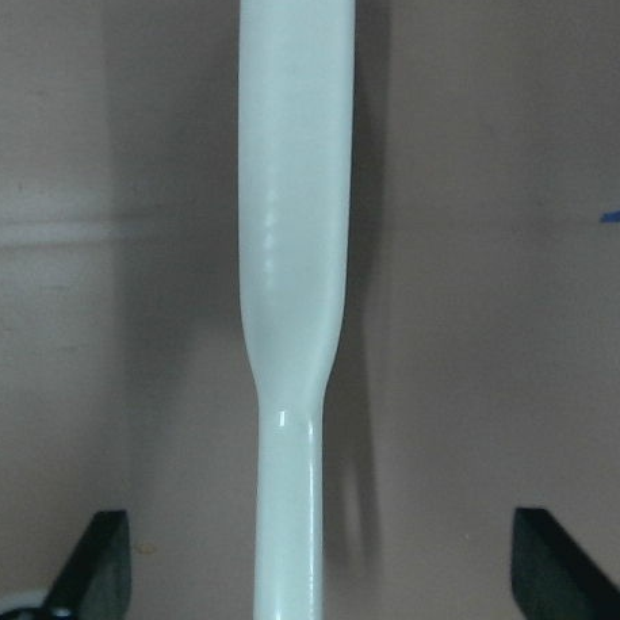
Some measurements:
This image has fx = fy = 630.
Homework: in the wrist camera image, how far above or below the gripper axis is the white brush handle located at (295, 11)?
A) up by 14 centimetres
B) down by 14 centimetres
Answer: A
Forward gap along the approach axis between gripper tips and the white brush handle?
A) 5 centimetres
B) 3 centimetres
Answer: A
